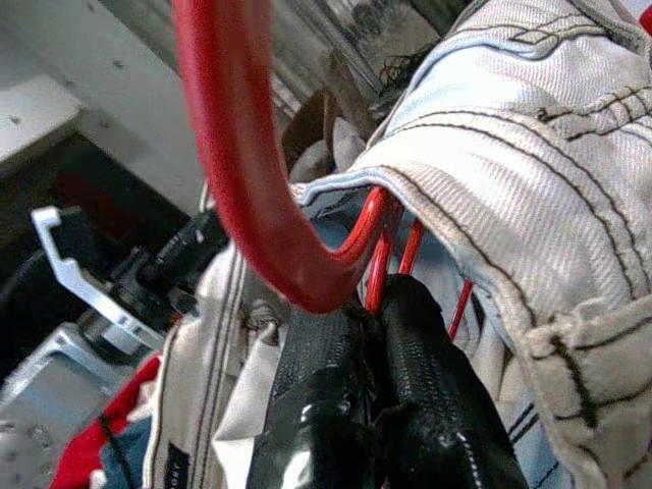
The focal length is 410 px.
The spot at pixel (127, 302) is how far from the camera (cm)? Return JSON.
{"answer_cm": 27}
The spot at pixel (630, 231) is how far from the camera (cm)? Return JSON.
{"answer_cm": 8}
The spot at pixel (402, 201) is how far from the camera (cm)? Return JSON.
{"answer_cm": 8}
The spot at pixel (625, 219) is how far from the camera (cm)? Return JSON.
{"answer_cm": 8}
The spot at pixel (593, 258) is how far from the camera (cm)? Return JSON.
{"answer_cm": 8}
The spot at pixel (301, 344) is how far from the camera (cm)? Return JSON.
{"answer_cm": 7}
